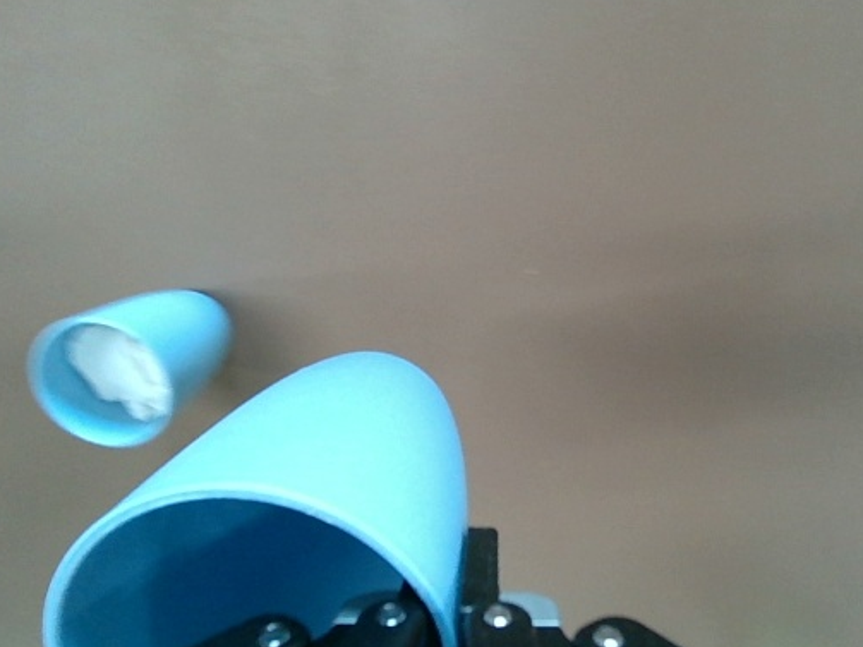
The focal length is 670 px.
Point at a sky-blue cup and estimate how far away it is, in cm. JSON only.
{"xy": [321, 496], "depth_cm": 10.9}
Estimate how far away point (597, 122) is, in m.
0.41
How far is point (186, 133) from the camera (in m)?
0.42
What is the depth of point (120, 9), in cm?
40.2
